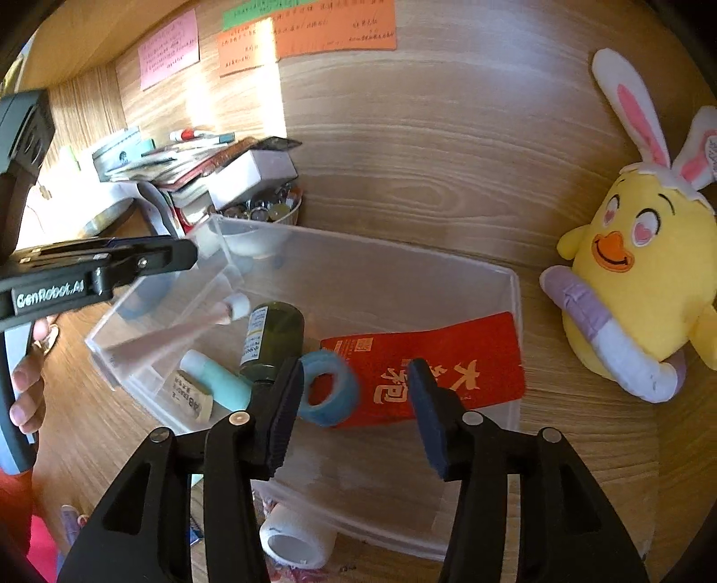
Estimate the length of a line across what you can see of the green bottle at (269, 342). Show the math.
True size: about 3.8 cm
Opposite edges: (245, 338), (303, 349)
Apparent size = sqrt((303 - 245)^2 + (349 - 338)^2) = 59 px
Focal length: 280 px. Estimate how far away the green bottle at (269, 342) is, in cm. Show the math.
Depth = focal length * true size / apparent size = 280 * 3.8 / 59 = 18.0 cm
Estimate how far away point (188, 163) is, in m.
0.225
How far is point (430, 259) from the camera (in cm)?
17.2
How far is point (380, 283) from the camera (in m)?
0.201
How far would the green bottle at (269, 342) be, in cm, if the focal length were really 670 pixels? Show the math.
Depth = focal length * true size / apparent size = 670 * 3.8 / 59 = 43.2 cm
